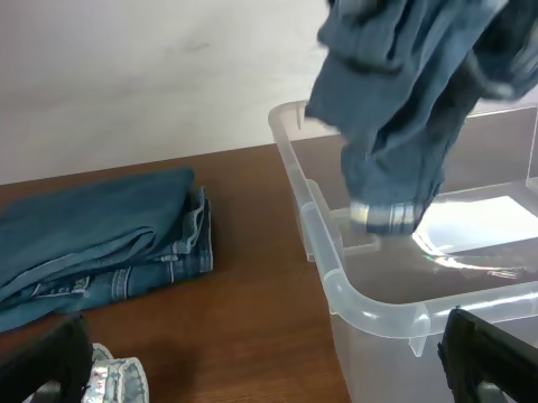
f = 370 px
**Question:** Would the part of the container @ x=513, y=253 be in the half of this photo touching the neighbouring image if the neighbour went on the right?
**Answer:** yes

**Question:** Relative to the container @ x=513, y=253, is steering to the left a move toward or away from it?
**Answer:** away from

